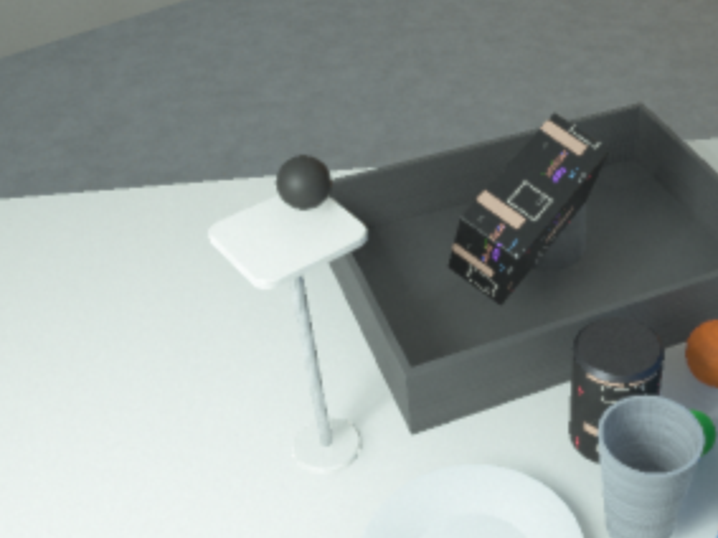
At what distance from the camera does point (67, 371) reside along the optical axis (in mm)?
984

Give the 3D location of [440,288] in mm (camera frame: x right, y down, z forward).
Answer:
(83, 19, 1015)

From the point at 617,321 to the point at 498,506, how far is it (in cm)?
17.9

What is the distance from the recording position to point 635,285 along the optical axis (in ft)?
3.236

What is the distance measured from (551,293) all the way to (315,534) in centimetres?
34.6

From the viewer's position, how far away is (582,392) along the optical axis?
78.4 centimetres

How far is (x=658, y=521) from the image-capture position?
721mm

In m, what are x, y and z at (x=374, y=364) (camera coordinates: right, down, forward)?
(0.015, 0.090, 0.947)

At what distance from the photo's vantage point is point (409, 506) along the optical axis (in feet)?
2.630

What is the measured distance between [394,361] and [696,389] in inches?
10.96

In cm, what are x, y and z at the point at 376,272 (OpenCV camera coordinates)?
(1.9, 0.4, 104.4)

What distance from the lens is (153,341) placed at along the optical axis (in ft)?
3.294

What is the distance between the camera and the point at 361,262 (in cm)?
105.9

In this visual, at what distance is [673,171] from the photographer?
42.38 inches

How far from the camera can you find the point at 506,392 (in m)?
0.880
